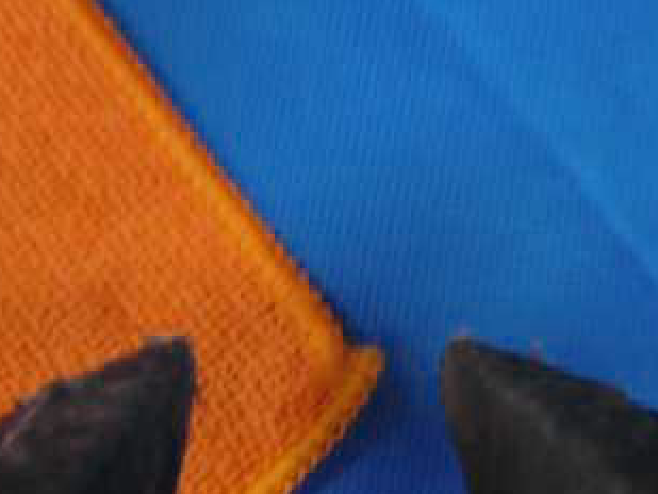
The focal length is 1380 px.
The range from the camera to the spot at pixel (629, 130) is 196 mm.
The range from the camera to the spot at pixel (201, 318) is 193 mm.
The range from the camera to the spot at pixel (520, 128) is 198 mm.
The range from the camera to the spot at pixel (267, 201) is 198 mm.
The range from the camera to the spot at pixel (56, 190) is 198 mm.
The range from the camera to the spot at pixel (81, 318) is 193 mm.
